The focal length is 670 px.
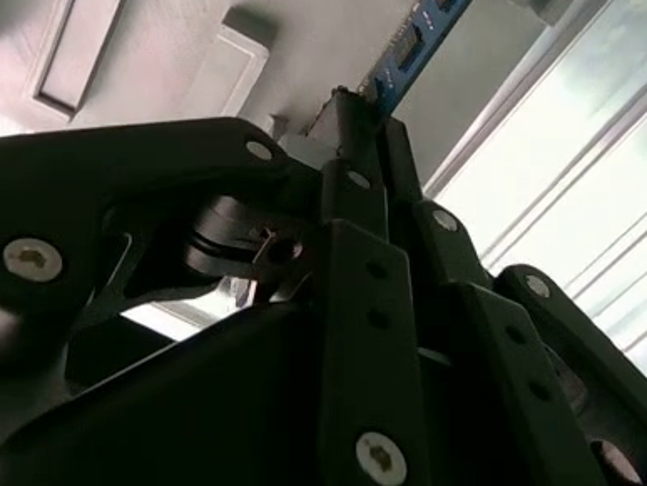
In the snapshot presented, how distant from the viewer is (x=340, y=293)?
8.8cm

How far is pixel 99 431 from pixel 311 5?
16.7 centimetres

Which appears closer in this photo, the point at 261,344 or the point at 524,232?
the point at 261,344

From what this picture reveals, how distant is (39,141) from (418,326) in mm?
65

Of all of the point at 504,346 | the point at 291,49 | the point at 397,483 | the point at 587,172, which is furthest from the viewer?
the point at 587,172

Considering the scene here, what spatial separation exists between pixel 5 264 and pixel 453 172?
0.192 m

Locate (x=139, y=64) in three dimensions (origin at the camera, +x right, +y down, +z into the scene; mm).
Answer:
(-61, -59, 215)

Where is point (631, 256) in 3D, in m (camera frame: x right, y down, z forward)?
(0.122, 0.005, 0.264)

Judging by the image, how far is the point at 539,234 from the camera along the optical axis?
25.9cm

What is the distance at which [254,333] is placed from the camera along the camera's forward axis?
0.085m

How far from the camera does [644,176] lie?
0.243m

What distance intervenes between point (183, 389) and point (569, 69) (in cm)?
19.1

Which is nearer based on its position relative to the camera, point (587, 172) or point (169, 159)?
point (169, 159)

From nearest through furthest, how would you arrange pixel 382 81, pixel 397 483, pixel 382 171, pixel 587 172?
pixel 397 483
pixel 382 171
pixel 382 81
pixel 587 172

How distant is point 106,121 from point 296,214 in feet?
0.455

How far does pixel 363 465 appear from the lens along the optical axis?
0.067 metres

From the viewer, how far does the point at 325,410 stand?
0.071m

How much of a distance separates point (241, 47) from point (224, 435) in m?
0.153

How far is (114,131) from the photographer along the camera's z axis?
0.101m

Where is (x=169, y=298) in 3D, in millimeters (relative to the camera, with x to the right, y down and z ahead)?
(-26, 9, 112)

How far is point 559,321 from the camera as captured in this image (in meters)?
0.118

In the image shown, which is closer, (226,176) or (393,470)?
(393,470)

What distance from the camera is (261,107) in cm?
22.4
